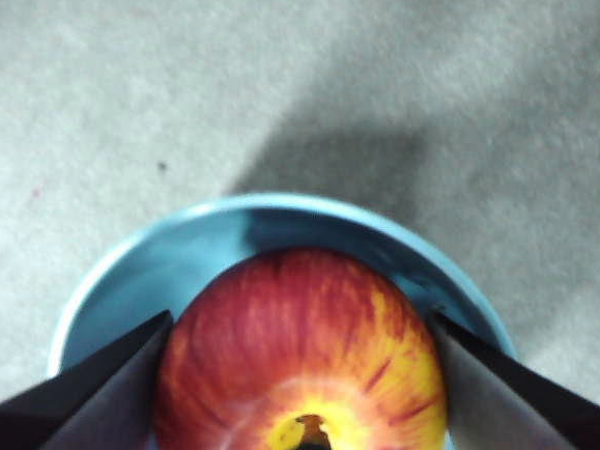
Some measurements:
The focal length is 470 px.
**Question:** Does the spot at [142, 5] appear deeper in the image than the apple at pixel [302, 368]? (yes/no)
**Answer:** Yes

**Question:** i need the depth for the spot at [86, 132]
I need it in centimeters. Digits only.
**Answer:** 16.0

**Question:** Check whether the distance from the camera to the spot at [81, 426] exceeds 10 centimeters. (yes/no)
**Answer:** No

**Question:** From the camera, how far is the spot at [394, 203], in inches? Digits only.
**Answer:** 6.0

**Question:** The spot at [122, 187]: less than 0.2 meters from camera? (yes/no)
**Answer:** Yes

